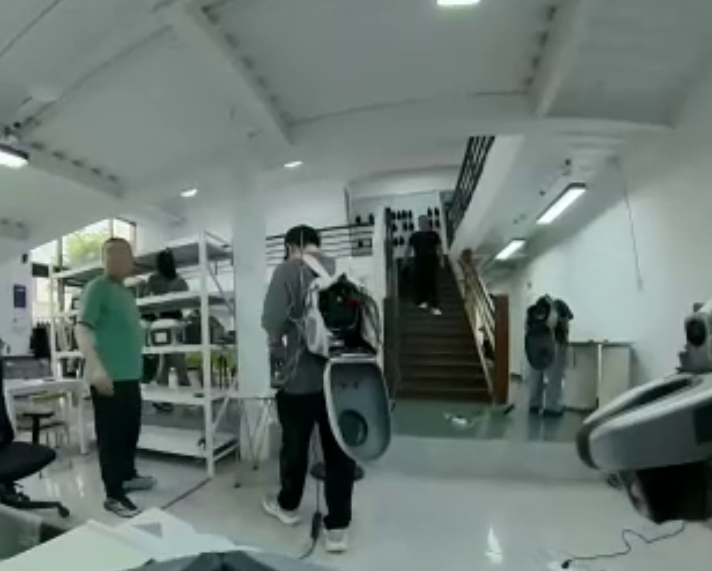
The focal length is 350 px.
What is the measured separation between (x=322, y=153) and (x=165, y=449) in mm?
2909

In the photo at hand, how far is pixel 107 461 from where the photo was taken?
146.9 centimetres

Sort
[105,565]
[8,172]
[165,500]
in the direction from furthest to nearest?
[8,172] > [165,500] > [105,565]

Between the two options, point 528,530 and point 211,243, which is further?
point 211,243

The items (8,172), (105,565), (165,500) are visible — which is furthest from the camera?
(8,172)

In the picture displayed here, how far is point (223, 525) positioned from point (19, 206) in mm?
4312

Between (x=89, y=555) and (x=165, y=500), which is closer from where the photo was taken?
(x=89, y=555)

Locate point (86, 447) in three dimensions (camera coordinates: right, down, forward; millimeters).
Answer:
(-2428, 1442, 2324)

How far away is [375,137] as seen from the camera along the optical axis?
3022 mm

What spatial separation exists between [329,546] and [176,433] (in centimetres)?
209.9

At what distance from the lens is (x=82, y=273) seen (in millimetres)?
2842

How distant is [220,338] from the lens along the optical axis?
273.1 centimetres

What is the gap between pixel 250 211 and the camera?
10.049 feet

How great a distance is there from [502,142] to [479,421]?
2707mm

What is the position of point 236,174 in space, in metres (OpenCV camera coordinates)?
(-1.016, -1.056, 3.149)

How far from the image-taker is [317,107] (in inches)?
115.67

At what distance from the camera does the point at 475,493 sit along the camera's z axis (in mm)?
2274

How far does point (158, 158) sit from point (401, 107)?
225.7cm

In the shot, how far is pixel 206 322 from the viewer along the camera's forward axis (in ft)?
7.921

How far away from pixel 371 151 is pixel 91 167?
2.684 meters

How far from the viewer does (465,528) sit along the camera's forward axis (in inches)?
70.12

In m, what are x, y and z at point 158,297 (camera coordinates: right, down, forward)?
(-1.567, 0.033, 2.559)

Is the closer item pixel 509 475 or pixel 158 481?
pixel 158 481
